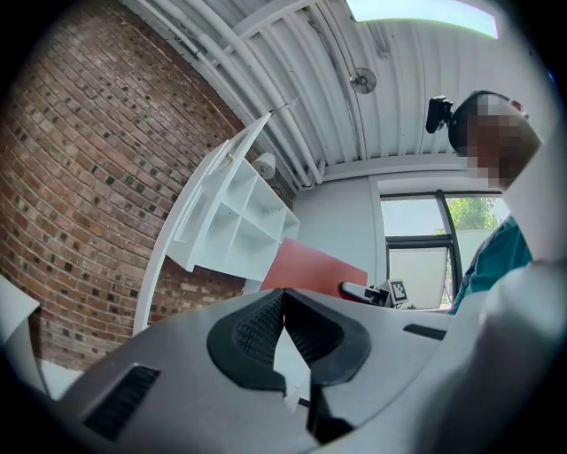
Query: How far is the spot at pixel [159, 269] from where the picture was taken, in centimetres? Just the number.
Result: 37.8
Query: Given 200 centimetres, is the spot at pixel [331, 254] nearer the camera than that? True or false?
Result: true
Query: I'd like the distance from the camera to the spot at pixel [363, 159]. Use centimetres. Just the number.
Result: 148.5
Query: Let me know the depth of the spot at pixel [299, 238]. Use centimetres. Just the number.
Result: 161.8
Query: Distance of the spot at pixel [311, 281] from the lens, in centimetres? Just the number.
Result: 28.1
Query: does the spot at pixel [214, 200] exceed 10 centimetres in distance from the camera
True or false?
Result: true
